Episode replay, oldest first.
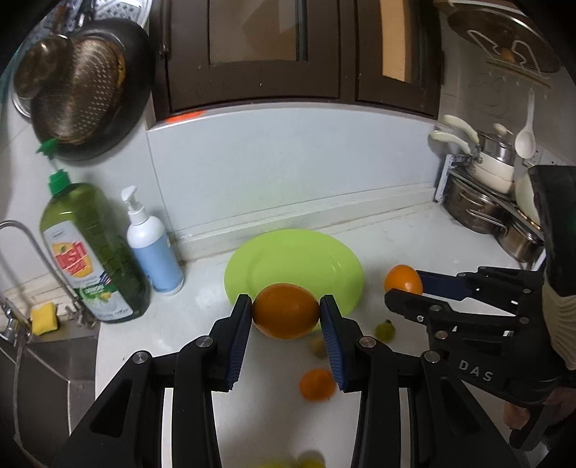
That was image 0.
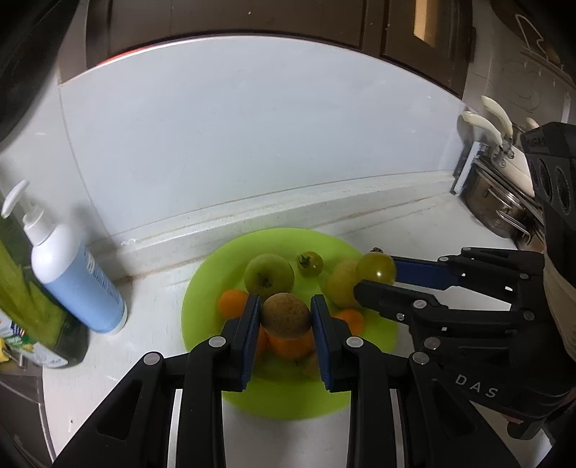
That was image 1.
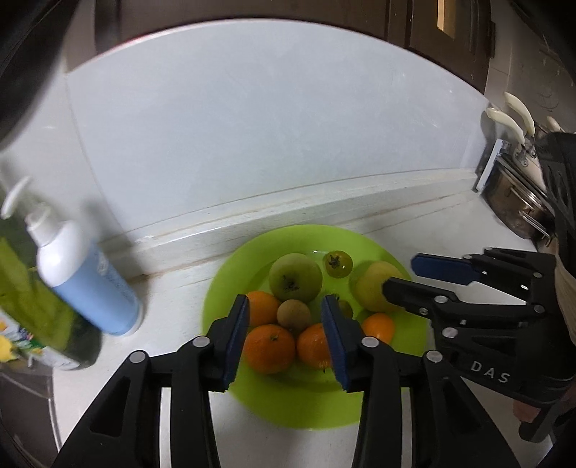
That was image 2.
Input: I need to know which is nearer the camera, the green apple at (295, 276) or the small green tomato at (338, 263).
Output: The green apple is the nearer one.
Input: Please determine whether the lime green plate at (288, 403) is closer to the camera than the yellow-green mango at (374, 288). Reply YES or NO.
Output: YES.
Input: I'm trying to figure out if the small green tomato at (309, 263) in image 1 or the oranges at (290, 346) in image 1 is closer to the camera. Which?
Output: The oranges, I think.
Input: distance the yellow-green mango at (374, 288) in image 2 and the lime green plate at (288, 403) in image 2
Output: About 4.8 in, straight-line.
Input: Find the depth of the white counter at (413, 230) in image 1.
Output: Close to 13.3 in.
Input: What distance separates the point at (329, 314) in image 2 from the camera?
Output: Close to 4.0 in.
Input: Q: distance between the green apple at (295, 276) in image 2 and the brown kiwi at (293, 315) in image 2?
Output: Close to 1.4 in.
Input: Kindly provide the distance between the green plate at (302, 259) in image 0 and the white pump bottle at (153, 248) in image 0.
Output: Approximately 9.7 in.
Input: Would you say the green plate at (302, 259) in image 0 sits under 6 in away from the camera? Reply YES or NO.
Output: NO.
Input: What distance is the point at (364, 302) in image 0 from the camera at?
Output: The camera is 12.5 in from the point at (364, 302) in image 0.
